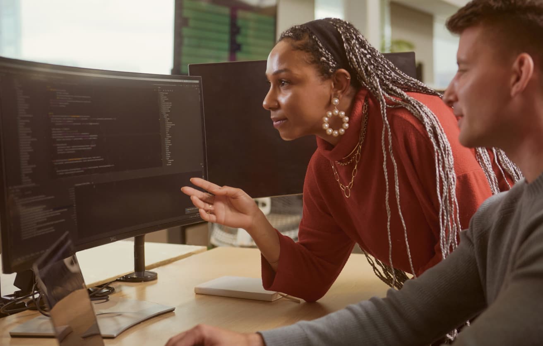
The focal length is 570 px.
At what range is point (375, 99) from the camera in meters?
1.21

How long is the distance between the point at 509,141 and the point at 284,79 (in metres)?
0.61

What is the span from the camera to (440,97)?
4.29 feet

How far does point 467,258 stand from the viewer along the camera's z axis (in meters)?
0.85

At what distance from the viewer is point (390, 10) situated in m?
5.61

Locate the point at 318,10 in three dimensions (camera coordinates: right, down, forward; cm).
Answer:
(35, -122, 425)

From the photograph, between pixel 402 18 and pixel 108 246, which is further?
pixel 402 18

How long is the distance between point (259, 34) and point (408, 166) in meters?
2.73

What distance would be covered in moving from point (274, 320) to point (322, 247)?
1.01 ft

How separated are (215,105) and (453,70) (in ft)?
19.9

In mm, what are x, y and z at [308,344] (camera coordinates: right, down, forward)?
(54, 248, 819)

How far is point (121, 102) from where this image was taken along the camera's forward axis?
1120mm

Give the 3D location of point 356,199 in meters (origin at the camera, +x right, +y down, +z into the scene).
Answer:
(0.19, 0.06, 1.29)

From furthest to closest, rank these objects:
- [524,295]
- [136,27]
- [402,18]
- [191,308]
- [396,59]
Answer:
[402,18] > [136,27] > [396,59] > [191,308] > [524,295]

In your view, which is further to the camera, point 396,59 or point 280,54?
point 396,59

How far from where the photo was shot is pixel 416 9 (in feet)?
19.7

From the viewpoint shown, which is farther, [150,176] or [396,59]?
[396,59]

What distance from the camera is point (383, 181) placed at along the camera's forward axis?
3.98ft

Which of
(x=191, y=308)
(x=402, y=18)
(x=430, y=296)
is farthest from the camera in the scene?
(x=402, y=18)

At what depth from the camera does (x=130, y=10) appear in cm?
282

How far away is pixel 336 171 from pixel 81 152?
23.0 inches

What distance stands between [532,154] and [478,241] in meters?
0.17

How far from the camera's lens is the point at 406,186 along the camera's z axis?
1178mm
